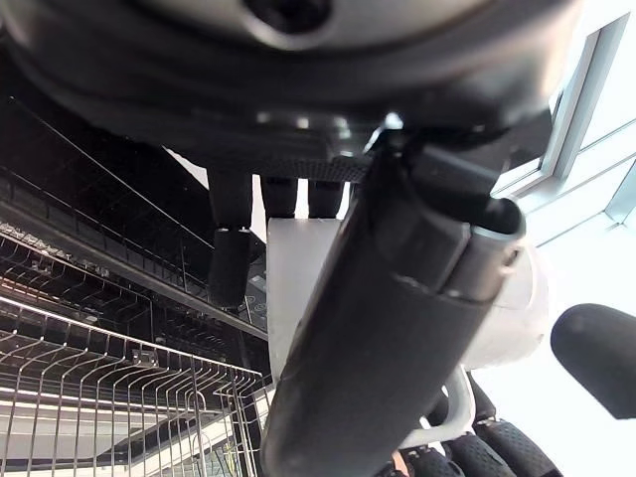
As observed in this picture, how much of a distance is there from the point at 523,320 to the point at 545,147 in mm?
81

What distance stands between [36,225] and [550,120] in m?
0.320

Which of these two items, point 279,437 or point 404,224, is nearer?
point 404,224

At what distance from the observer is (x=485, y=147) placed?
54mm

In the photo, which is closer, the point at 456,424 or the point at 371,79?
the point at 371,79

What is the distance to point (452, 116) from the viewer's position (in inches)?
2.09

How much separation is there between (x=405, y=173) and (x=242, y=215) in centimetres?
9.6

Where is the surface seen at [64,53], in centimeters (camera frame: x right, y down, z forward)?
(-3.9, -2.9, 4.4)

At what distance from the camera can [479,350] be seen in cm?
12.3

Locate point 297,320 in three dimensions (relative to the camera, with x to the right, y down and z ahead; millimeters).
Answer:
(-12, 25, 108)

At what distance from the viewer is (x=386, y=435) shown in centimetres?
7.0

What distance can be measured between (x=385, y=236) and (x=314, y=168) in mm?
29

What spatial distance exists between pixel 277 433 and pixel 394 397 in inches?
1.37

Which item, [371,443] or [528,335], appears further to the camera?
[528,335]

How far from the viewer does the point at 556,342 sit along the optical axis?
0.088 meters

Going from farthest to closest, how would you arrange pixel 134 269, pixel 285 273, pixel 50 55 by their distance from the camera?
pixel 134 269
pixel 285 273
pixel 50 55

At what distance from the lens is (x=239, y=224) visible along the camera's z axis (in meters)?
0.137

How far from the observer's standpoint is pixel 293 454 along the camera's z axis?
0.076m

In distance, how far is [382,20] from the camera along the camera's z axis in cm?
4.0

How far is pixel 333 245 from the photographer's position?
65mm

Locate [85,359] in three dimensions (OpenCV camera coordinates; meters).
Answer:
(-0.283, 0.125, 0.346)

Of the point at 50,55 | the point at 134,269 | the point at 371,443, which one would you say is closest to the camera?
the point at 50,55

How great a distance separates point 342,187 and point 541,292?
3.66 inches
